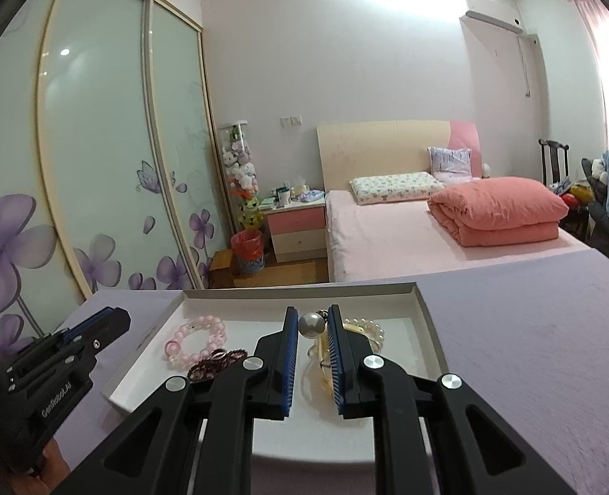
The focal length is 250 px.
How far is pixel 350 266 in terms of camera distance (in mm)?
1030

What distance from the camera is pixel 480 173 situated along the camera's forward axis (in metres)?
1.839

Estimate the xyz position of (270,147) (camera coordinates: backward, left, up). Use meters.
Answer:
(-2.077, 0.300, 0.864)

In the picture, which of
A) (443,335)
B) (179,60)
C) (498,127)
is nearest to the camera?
(443,335)

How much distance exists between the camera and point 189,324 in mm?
313

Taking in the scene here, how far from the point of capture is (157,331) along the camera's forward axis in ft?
0.933

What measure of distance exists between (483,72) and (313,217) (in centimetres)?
225.2

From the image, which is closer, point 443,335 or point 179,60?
point 443,335

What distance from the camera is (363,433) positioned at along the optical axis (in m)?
0.161

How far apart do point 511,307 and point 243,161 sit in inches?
79.49

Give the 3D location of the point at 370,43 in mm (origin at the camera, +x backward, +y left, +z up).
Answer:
(-1623, -547, 1763)

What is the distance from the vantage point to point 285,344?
0.086 m

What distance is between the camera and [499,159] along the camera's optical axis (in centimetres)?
188.6

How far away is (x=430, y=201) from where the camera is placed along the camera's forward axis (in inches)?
55.26

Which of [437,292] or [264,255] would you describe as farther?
[264,255]

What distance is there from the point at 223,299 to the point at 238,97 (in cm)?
213.3

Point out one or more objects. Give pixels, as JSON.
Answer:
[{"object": "white pearl bracelet", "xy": [365, 327]}]

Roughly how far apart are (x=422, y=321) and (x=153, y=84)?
1707 millimetres
